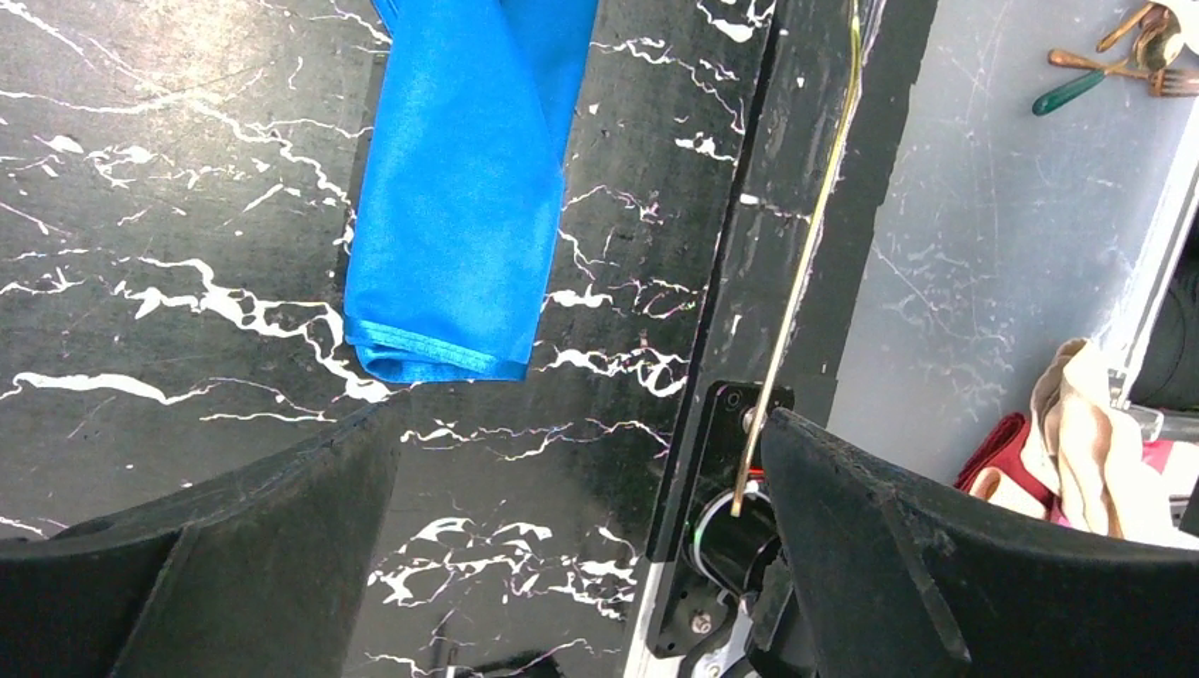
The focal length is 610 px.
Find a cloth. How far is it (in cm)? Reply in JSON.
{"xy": [460, 204], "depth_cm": 27.1}
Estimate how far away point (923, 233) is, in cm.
44.3
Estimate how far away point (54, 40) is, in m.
0.21
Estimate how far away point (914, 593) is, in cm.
8.1
